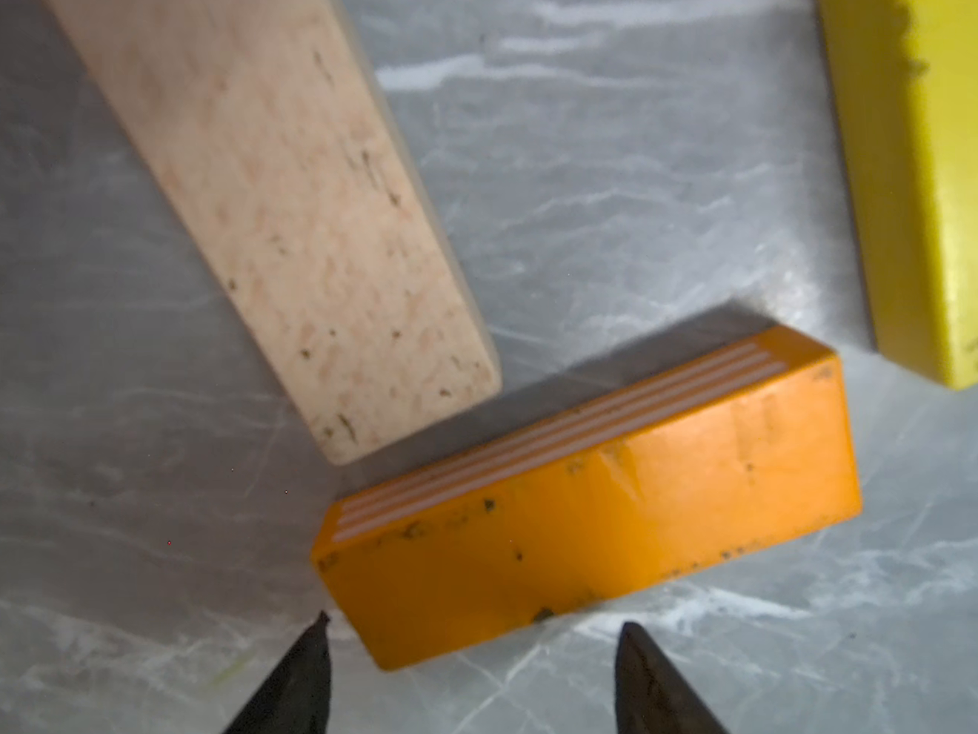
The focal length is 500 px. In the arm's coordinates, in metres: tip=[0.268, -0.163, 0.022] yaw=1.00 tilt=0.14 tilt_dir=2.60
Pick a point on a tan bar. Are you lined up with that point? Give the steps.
Tan bar: pixel (275, 187)
Where the gripper would land: (477, 612)
Error right in the picture ≈ -0.025 m
Error up in the picture ≈ 0.078 m
Picture right, in the arm's axes = (cos(yaw), sin(yaw)) = (cos(1.00), sin(1.00)) = (0.540, 0.841)
Picture up, in the arm's axes = (-sin(yaw), cos(yaw)) = (-0.841, 0.540)
Move = error right * picture right + error up * picture up = -0.025 * (0.540, 0.841) + 0.078 * (-0.841, 0.540) = (-0.079, 0.021) m
New position = tip + move = (0.268, -0.163) + (-0.079, 0.021) = (0.189, -0.142) m
Length of the move = sqrt((-0.079)^2 + 0.021^2) = 0.082 m
Lined up (within 0.02 m)? 0.082 >= 0.02, so no
